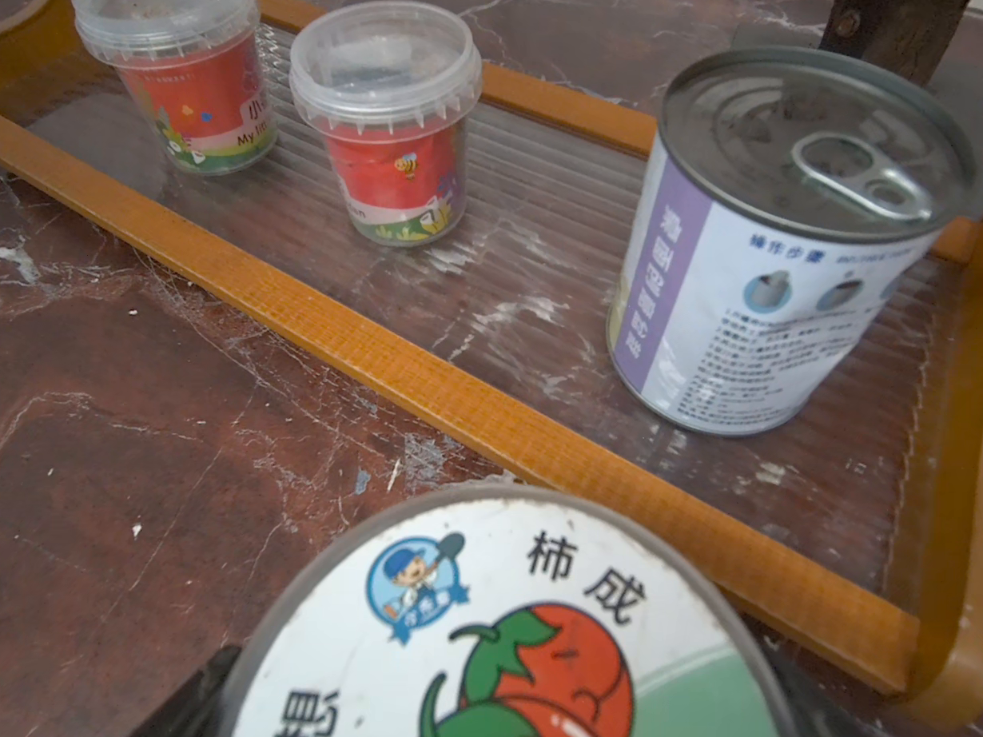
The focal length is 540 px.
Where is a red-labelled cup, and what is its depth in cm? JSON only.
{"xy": [385, 59], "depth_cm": 20.2}
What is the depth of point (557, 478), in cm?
16.8
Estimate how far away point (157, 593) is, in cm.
17.4
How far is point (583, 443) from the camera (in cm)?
17.4
